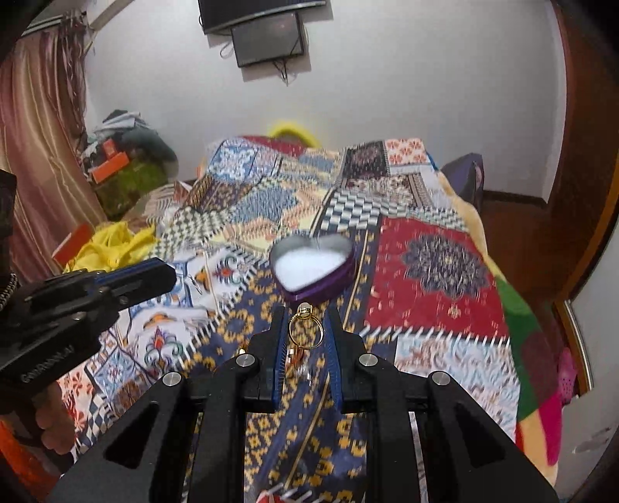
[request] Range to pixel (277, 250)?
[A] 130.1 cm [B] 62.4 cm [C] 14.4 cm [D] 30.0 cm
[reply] [D] 30.0 cm
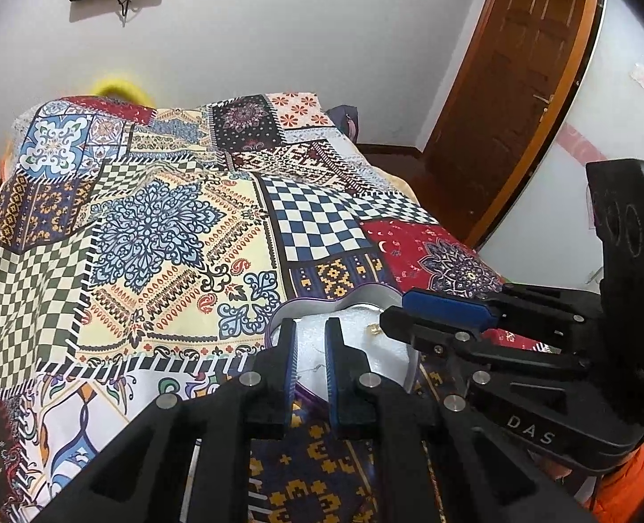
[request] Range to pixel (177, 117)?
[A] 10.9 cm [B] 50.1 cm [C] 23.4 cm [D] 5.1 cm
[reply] [B] 50.1 cm
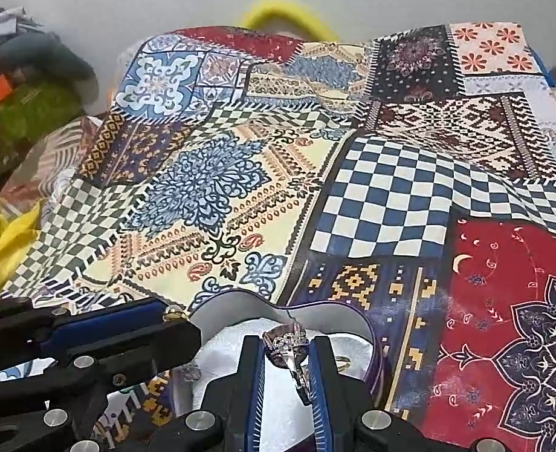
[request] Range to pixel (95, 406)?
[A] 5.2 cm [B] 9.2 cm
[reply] [B] 9.2 cm
